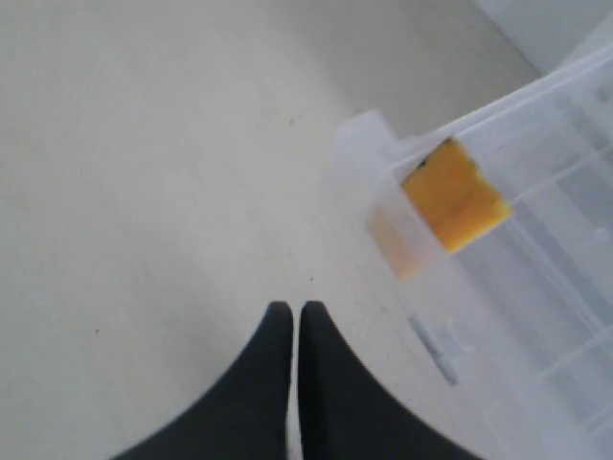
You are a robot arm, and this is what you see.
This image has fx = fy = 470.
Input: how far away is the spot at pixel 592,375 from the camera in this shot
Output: ~341 millimetres.
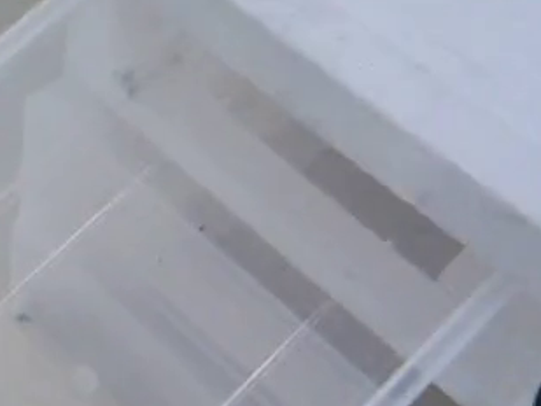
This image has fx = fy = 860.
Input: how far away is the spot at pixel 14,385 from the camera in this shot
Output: ~367 millimetres.
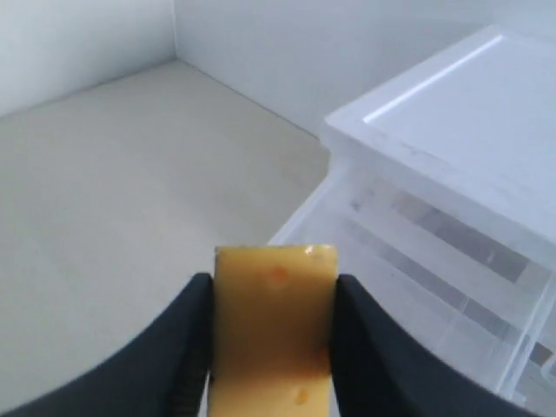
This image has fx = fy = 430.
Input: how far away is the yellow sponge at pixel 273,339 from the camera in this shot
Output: ~109 millimetres.
